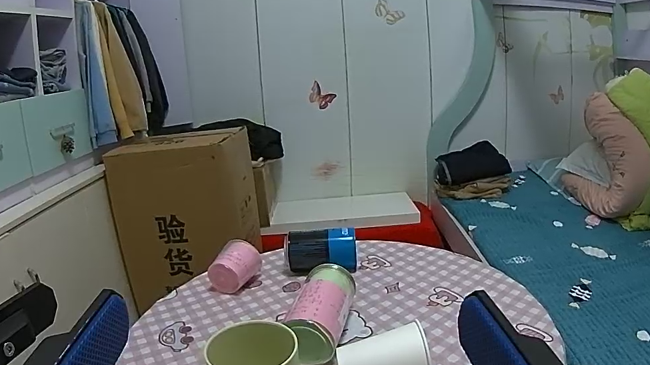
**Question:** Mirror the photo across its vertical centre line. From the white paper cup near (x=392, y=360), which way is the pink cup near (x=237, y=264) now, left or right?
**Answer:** right

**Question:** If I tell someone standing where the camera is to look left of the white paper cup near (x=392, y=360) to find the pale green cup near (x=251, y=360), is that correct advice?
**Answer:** yes

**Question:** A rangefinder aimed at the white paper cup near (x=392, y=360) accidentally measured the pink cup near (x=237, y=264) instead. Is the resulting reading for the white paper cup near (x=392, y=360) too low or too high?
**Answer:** too high

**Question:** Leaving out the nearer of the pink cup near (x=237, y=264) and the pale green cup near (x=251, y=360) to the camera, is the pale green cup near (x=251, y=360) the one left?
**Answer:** no

